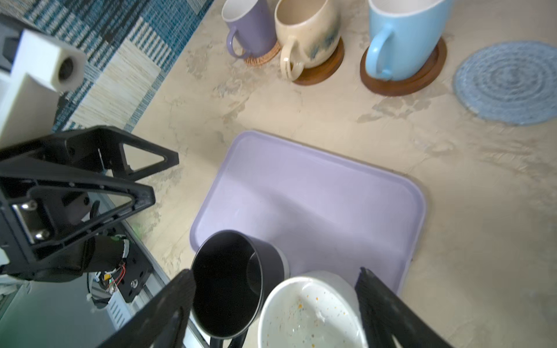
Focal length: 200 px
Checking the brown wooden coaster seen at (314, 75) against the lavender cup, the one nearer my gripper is the brown wooden coaster.
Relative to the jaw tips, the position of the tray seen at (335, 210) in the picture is higher.
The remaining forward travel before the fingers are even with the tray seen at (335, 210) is 15.4cm.
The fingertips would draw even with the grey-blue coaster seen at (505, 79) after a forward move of 19.0cm.
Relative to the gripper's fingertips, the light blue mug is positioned 13.6cm right, 12.3cm up and 17.7cm forward.
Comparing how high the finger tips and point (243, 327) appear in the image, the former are higher.
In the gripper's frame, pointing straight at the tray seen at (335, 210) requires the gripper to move down.
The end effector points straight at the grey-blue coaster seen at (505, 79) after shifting 27.8cm right and 7.4cm up.
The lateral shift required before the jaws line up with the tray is 8.5cm right.
